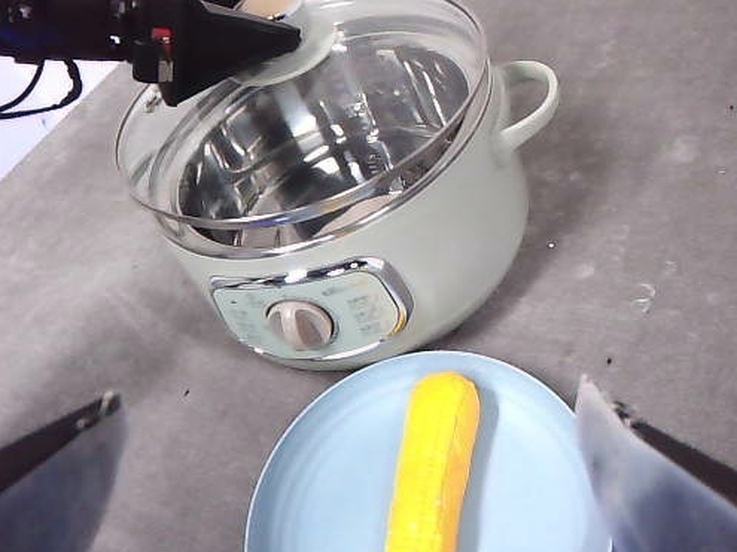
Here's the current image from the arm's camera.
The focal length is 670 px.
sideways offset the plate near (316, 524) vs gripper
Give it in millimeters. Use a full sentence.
The sideways correction needed to align the end effector with the plate near (316, 524) is 23 millimeters left.

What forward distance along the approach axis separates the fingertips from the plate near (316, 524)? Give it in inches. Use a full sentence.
The axial distance from the jaws to the plate near (316, 524) is 7.9 inches.

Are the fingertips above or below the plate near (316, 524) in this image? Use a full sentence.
The fingertips appear above the plate near (316, 524) in the image.

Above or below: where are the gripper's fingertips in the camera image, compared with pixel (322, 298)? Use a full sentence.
The gripper's fingertips appear below pixel (322, 298) in the camera image.

